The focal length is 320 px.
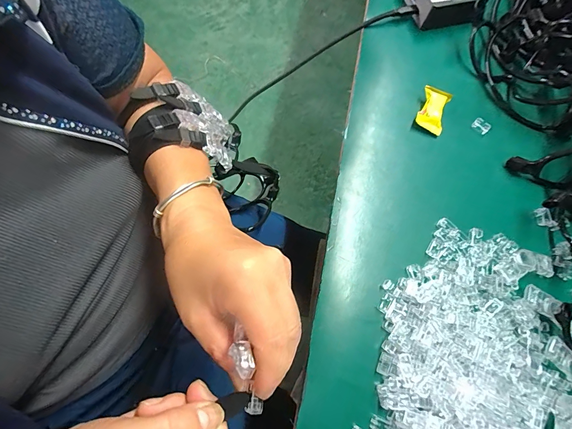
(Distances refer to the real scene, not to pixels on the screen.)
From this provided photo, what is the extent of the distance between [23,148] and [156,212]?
83mm

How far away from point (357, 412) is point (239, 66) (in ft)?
3.997

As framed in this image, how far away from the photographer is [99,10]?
0.219 metres

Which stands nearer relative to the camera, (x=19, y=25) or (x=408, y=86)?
(x=19, y=25)

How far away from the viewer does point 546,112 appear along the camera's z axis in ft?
1.178

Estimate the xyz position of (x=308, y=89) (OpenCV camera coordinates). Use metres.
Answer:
(0.082, -0.459, 1.182)

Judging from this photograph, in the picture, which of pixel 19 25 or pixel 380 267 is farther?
pixel 380 267

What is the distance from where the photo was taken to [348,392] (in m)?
0.260

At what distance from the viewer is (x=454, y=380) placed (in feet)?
0.819

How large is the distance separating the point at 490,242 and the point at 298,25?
50.20 inches

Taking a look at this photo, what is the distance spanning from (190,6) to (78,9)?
4.384 feet

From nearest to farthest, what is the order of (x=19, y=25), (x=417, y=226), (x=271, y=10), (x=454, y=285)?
(x=19, y=25)
(x=454, y=285)
(x=417, y=226)
(x=271, y=10)

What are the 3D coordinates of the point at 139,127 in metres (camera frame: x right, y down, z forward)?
(-0.121, -0.072, 0.265)

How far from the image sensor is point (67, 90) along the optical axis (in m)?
0.208

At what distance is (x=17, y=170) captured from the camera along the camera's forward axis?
19.0 centimetres

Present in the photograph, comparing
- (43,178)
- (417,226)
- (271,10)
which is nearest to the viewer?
(43,178)

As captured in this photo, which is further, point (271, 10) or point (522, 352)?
point (271, 10)

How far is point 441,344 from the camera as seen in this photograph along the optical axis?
261 millimetres

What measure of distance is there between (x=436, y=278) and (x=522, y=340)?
0.087 meters

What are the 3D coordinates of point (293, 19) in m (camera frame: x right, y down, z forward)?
(0.032, -0.792, 1.308)

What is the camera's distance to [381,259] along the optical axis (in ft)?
0.969

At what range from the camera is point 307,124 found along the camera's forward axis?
3.771 ft

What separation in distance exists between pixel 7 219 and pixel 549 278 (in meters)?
0.432
